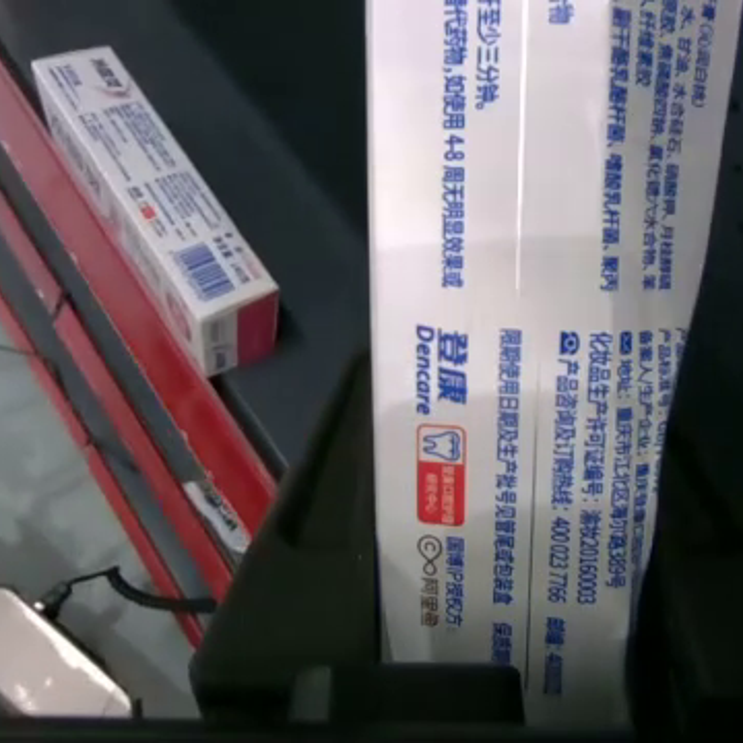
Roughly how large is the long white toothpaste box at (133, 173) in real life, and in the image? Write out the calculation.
Actual span: about 19.9 cm
Edges: (56, 57), (256, 357)
Apparent span = sqrt((256 - 56)^2 + (357 - 57)^2) = 361 px
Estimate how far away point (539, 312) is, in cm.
7.0
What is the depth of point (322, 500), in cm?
8.6
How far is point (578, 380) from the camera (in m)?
0.072
